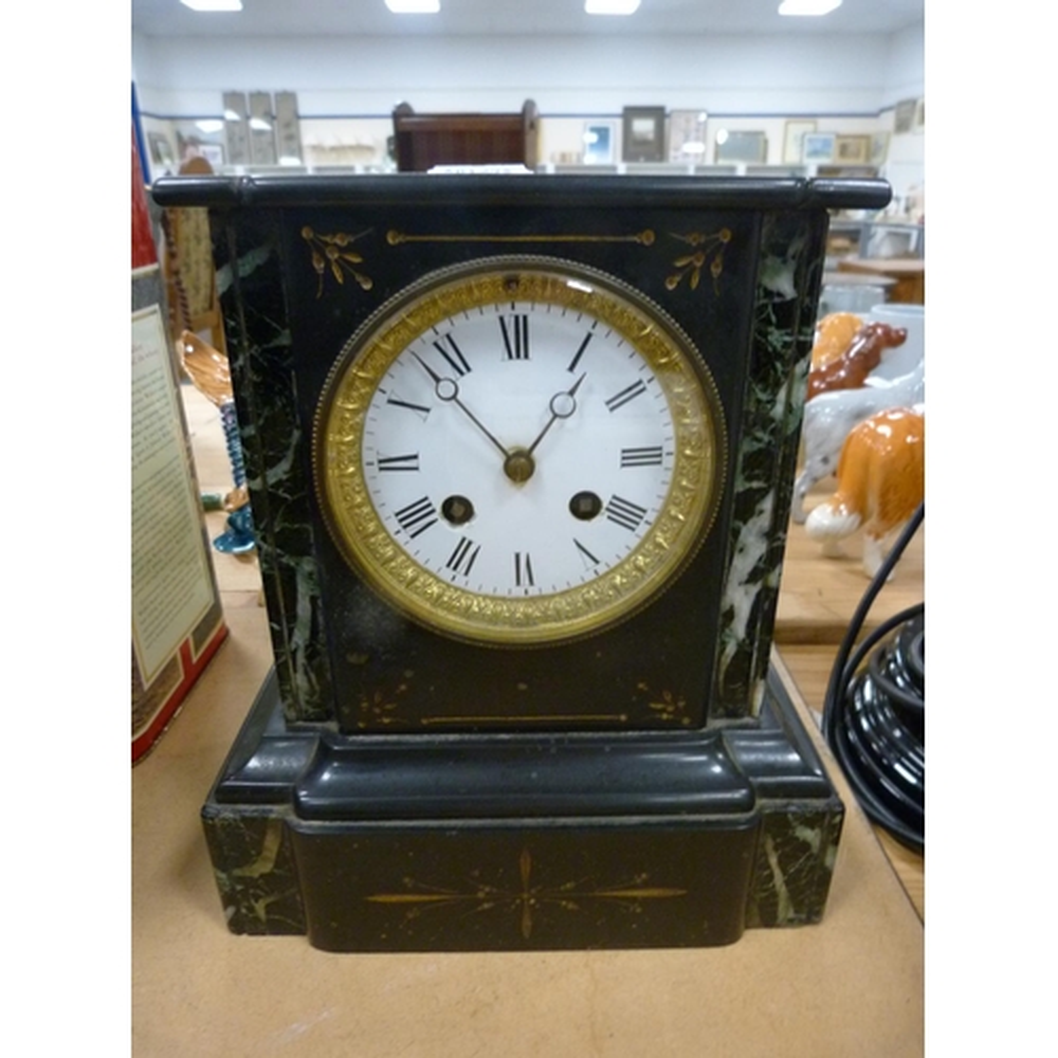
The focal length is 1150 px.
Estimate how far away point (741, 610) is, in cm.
39.1
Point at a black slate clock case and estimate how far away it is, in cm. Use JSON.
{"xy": [542, 728], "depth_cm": 40.2}
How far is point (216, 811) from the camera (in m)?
0.387
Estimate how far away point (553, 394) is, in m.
0.364
